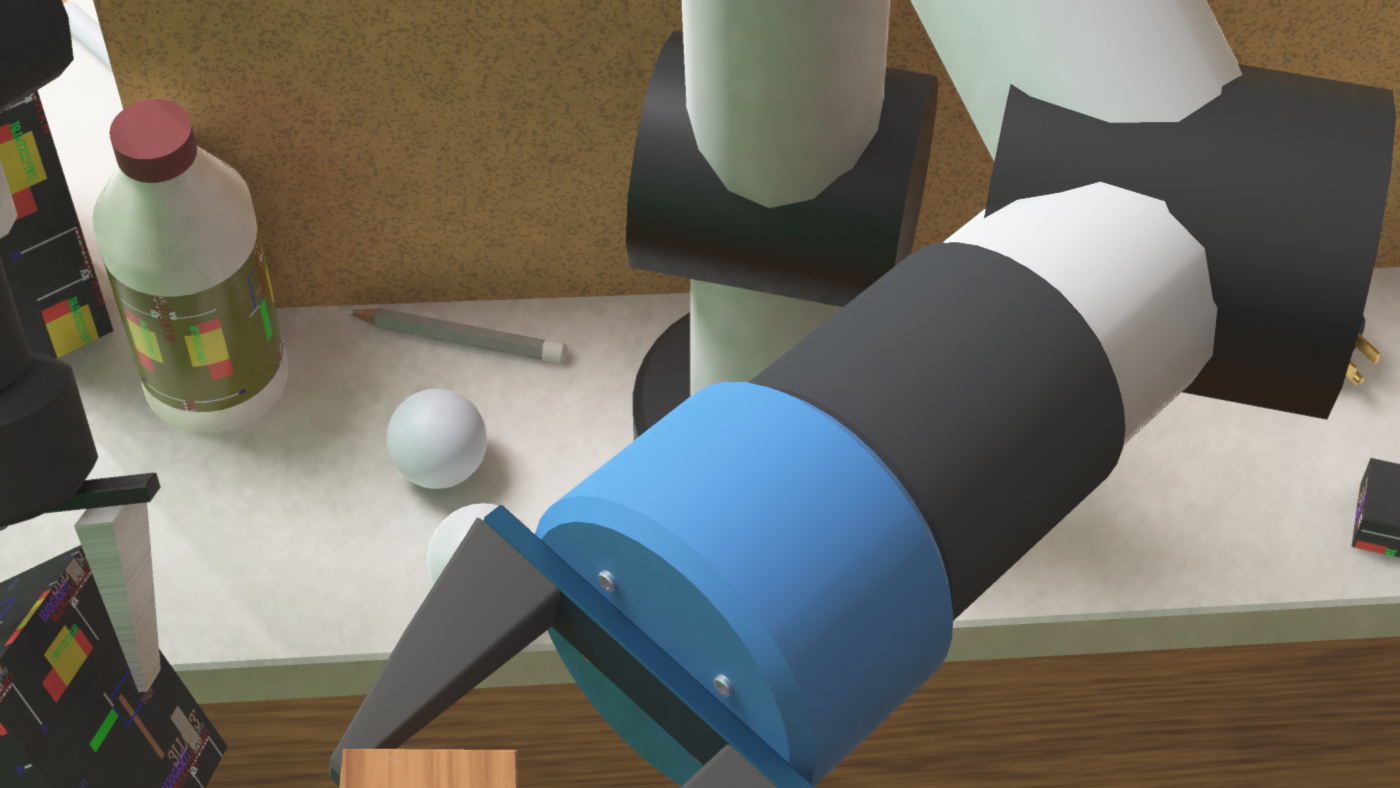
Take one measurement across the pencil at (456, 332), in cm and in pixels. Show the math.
Actual size ≈ 9.7 cm
Edges: (346, 310), (566, 354)
Size in the image = √((566 − 346)² + (354 − 310)²) = 224 px
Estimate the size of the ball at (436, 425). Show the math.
Actual size ≈ 3.9 cm
Edges: (436, 389), (436, 488)
Size in the image = 488 − 389 = 99 px
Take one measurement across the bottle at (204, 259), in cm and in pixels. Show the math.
Actual size ≈ 5.9 cm
Edges: (112, 287), (260, 243)
Size in the image = √((260 − 112)² + (287 − 243)²) = 154 px
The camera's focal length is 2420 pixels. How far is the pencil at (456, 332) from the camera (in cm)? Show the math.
Depth = focal length × actual size ÷ size in the image = 2420 × 9.7 ÷ 224 = 104.8 cm
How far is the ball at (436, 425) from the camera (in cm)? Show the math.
Depth = focal length × actual size ÷ size in the image = 2420 × 3.9 ÷ 99 = 95.3 cm
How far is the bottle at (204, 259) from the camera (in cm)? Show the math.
Depth = focal length × actual size ÷ size in the image = 2420 × 5.9 ÷ 154 = 92.7 cm
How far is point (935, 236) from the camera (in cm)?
101.1
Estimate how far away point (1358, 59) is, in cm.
93.7
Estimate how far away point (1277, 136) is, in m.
0.585
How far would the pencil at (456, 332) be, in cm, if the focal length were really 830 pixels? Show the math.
Depth = focal length × actual size ÷ size in the image = 830 × 9.7 ÷ 224 = 35.9 cm
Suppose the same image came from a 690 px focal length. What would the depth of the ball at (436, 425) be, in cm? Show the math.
Depth = focal length × actual size ÷ size in the image = 690 × 3.9 ÷ 99 = 27.2 cm
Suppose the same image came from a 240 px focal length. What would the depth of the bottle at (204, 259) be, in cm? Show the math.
Depth = focal length × actual size ÷ size in the image = 240 × 5.9 ÷ 154 = 9.2 cm
